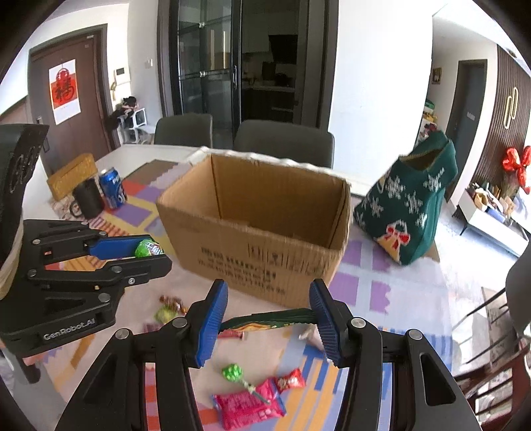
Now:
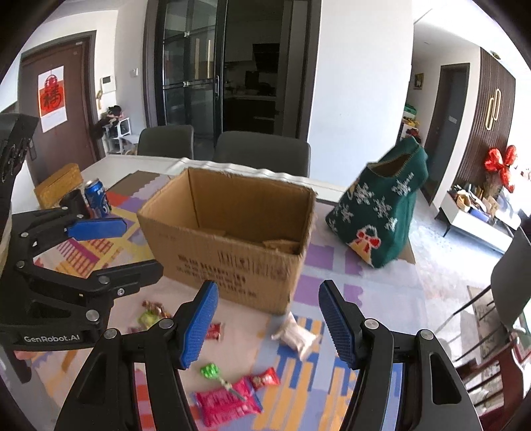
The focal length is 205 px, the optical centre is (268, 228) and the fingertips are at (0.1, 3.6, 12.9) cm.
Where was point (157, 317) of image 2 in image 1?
[176, 313]
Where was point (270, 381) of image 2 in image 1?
[296, 383]
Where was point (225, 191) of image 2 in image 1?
[250, 179]
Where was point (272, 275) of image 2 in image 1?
[307, 271]
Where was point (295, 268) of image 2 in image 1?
[334, 265]
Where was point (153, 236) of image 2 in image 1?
[173, 227]
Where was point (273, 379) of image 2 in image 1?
[299, 381]
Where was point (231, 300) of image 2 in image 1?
[257, 296]
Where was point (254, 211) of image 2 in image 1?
[282, 202]
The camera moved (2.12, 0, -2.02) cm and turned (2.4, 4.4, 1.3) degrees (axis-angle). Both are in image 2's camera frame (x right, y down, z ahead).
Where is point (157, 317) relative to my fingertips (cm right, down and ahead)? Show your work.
In image 1: (176, 313)
Lens distortion: too large to triangulate
Depth ≈ 26.5 cm
Right of the camera ≈ -17.4 cm
Down from the camera ≈ 13.9 cm
Offset = (right, down, depth) − fingertips = (-17.4, 13.9, 26.5) − (0.1, 3.6, 12.9) = (-17.5, 10.3, 13.6) cm
Between the fingers? no
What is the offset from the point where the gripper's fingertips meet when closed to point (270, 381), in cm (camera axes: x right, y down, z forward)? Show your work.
In image 1: (296, 383)
Lens distortion: too large to triangulate
Depth ≈ 21.4 cm
Right of the camera ≈ 0.3 cm
Down from the camera ≈ 20.0 cm
Offset = (right, down, depth) − fingertips = (0.3, 20.0, 21.4) − (0.1, 3.6, 12.9) = (0.2, 16.4, 8.5) cm
Between the fingers? no
